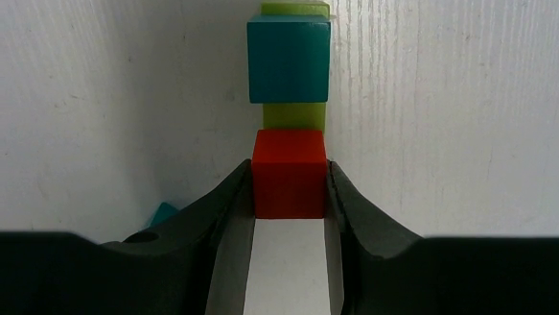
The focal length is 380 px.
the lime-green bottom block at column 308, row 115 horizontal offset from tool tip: Right: 7 mm.
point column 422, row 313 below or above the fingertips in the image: Below.
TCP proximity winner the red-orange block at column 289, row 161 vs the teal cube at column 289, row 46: The red-orange block.
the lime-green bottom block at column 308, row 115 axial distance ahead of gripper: 17 mm.
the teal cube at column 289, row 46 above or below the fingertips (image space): Above.
